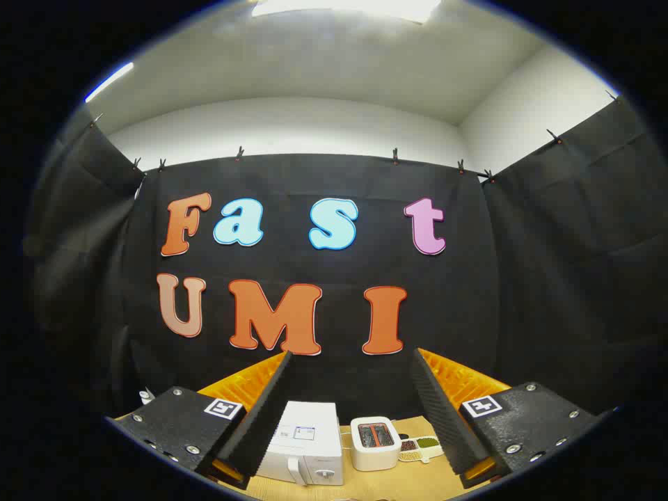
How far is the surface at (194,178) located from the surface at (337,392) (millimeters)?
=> ~1266 mm
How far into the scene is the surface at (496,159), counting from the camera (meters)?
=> ~1.528 m
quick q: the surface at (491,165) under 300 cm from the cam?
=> yes
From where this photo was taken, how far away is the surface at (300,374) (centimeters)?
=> ~68.4 cm
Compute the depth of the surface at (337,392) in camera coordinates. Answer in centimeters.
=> ~65.8 cm
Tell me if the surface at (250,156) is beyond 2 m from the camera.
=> no
